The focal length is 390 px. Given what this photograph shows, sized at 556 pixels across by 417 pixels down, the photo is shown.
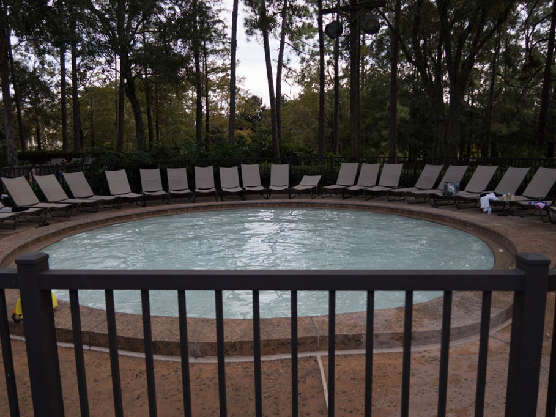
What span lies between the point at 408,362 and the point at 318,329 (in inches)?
74.3

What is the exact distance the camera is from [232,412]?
2.51 meters

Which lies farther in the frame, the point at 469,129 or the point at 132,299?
the point at 469,129

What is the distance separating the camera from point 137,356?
331 centimetres

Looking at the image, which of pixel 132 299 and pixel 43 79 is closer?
pixel 132 299

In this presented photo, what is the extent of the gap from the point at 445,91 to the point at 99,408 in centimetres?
3541

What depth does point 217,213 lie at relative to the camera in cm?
1172

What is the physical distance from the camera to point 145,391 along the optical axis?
2.75 metres

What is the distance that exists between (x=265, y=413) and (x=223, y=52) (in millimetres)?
28790

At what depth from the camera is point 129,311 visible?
4.88 m

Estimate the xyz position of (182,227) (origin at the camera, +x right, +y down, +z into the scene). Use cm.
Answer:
(-242, 47, 996)

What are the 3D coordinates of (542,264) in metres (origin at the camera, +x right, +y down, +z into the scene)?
(0.96, 0.20, 1.43)

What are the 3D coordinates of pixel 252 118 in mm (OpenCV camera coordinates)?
(-3685, -13130, 57591)

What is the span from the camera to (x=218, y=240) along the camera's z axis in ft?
28.3

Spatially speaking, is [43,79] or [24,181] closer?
[24,181]

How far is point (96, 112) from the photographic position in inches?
1379

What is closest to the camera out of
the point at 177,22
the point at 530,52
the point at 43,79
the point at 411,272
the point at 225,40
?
the point at 411,272

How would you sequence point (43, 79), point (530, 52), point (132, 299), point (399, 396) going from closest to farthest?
point (399, 396) < point (132, 299) < point (530, 52) < point (43, 79)

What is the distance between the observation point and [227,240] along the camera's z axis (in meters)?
8.62

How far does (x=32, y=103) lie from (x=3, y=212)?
2447cm

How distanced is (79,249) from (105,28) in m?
14.9

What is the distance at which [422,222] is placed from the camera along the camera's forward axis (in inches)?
393

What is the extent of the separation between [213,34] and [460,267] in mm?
21933
